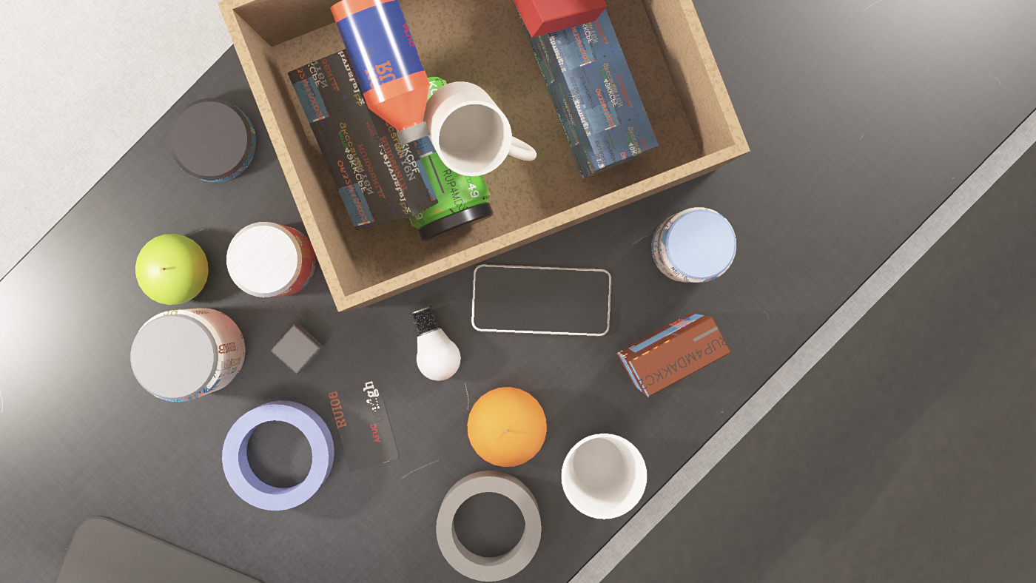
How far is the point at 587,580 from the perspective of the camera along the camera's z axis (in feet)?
7.827

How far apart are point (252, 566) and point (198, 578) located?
0.186 feet

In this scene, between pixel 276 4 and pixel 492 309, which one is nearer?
pixel 276 4

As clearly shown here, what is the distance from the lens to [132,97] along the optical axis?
237.9 centimetres

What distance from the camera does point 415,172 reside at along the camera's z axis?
1460mm

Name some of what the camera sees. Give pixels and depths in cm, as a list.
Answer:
- cup (604, 476): 156.2 cm

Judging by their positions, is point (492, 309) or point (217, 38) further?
point (217, 38)

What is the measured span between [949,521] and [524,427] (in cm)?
41.7

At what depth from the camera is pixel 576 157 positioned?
1.539 m

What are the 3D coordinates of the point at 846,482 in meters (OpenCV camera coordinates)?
(0.380, 0.221, 1.720)

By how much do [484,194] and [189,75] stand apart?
1040 mm

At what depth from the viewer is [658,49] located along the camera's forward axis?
5.117 ft

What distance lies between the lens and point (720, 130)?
139.2cm

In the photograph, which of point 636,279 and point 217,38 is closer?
point 636,279

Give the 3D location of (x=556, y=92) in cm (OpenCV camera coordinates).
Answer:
(4.0, -20.3, 151.8)

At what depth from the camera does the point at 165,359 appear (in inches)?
55.96

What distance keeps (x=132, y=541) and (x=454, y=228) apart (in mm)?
474

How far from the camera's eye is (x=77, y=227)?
5.127ft
